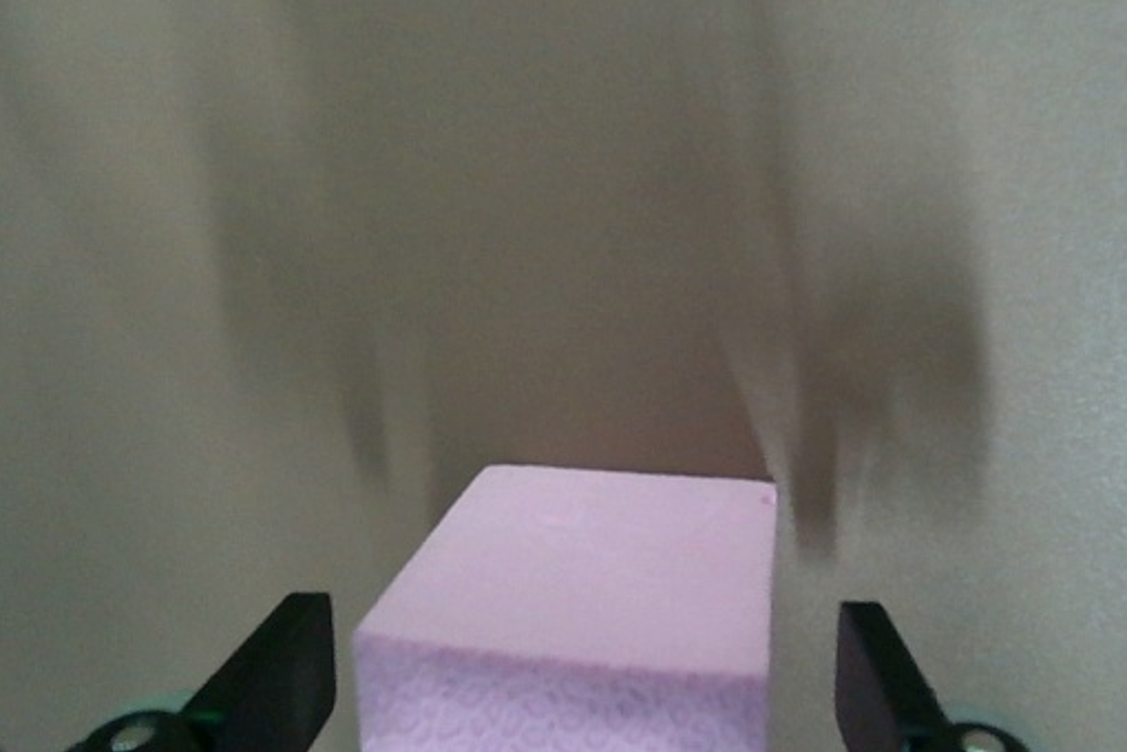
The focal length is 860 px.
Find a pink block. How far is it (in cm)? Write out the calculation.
Position in the image: (562, 655)
Edges: (356, 654), (767, 654)
Apparent size = 767 - 356 = 411 px
Physical size ~ 5.8 cm
Depth = focal length * physical size / apparent size = 860 * 5.8 / 411 = 12.1 cm
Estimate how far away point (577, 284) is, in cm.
17.1
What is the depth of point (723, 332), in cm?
16.4
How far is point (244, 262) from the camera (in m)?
0.195
